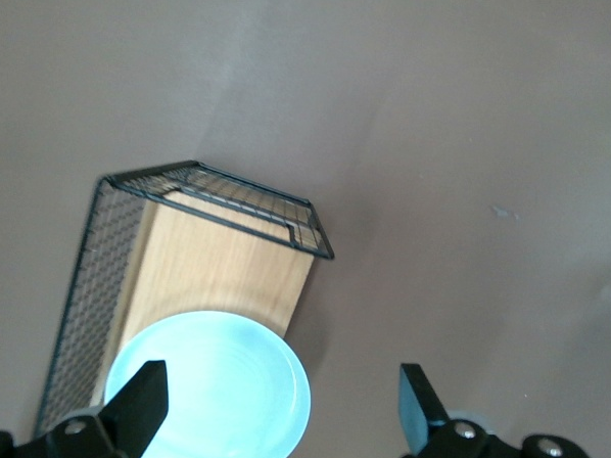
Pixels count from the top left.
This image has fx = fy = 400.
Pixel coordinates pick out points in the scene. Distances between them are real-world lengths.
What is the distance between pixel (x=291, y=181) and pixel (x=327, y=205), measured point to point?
Just about 5.6 centimeters.
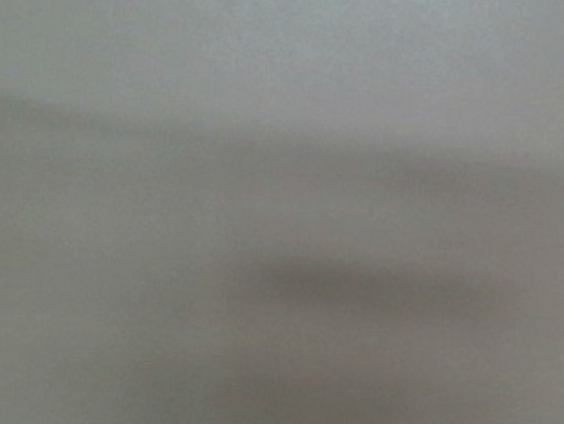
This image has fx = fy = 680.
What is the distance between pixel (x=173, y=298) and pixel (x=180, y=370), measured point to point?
Just about 6.5 centimeters.
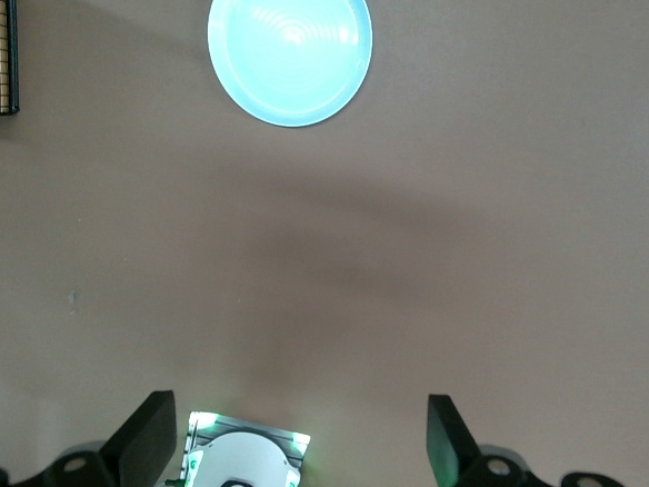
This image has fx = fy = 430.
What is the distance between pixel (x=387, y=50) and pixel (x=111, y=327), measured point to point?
Just about 54.6 centimeters.
